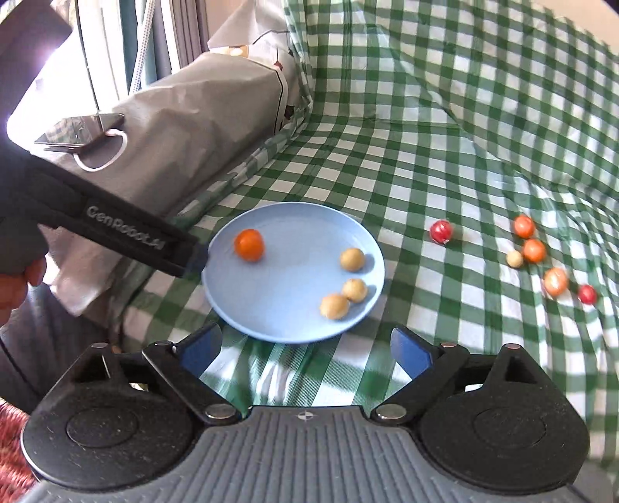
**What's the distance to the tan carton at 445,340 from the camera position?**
There isn't a tan carton in this view.

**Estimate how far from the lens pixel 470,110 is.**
476 mm

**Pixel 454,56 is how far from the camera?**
433 mm

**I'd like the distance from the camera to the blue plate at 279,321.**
280 mm

